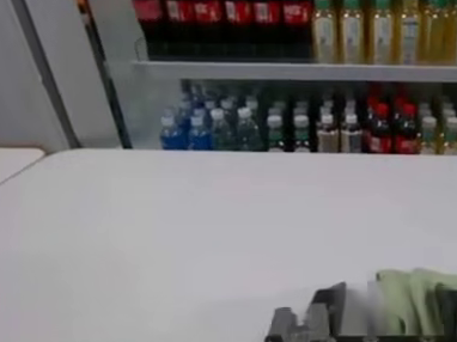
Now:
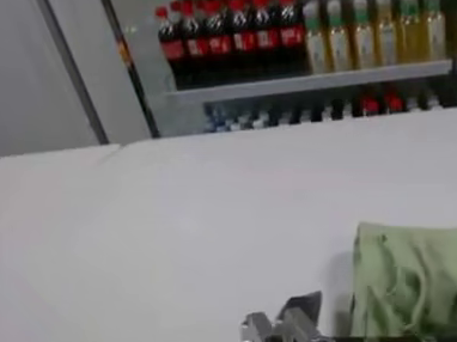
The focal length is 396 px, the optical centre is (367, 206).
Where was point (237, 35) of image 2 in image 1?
[230, 2]
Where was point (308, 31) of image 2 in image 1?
[316, 10]
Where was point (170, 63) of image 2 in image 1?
[142, 26]
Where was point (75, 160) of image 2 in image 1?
out of view
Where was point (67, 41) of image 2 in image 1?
out of view
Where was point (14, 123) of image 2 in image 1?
out of view
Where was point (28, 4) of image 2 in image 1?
out of view
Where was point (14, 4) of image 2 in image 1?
out of view
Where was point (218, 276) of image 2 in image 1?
out of view
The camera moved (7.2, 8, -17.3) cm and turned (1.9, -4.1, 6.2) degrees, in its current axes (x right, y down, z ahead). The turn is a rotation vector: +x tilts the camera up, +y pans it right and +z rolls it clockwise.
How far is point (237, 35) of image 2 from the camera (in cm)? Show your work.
In image 1: (230, 2)
Lens distortion: small
Without the rotation = (230, 2) rotated by (-1.9, 4.1, -6.2) degrees = (243, 37)
Parallax in x = 243 - 237 = 6 px, too small to triangulate
Depth by eye ≈ 116.0 cm
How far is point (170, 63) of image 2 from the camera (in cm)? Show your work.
In image 1: (142, 26)
Lens distortion: small
Without the rotation = (142, 26) rotated by (-1.9, 4.1, -6.2) degrees = (164, 70)
Parallax in y = 70 - 63 = 7 px, too small to triangulate
Depth by eye ≈ 119.5 cm
